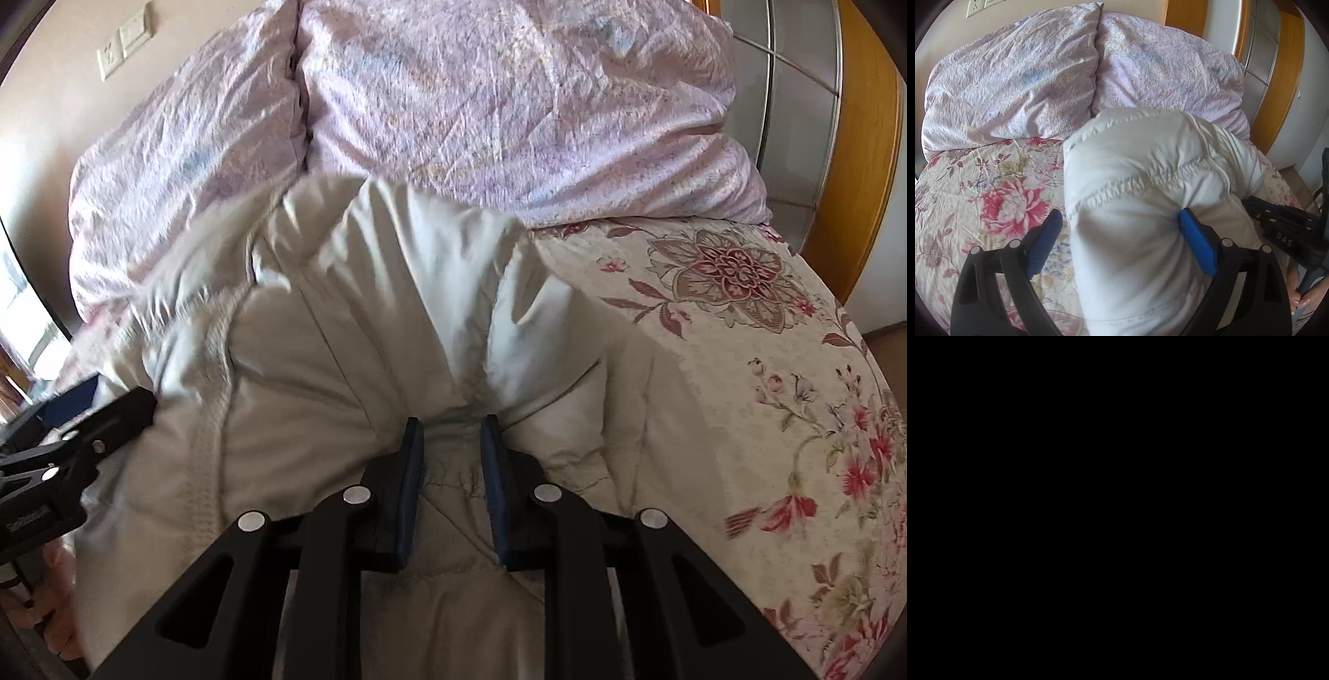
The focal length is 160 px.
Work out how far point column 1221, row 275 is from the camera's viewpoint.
About 4.7 cm
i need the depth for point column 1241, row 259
About 5.2 cm
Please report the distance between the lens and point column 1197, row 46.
About 31.7 cm
